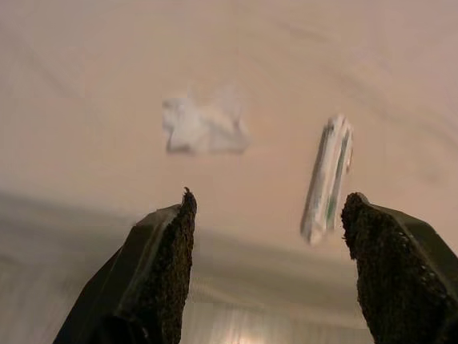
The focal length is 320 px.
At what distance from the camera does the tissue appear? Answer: About 0.313 m.
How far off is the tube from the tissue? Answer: About 0.129 m.
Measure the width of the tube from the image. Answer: About 0.031 m.
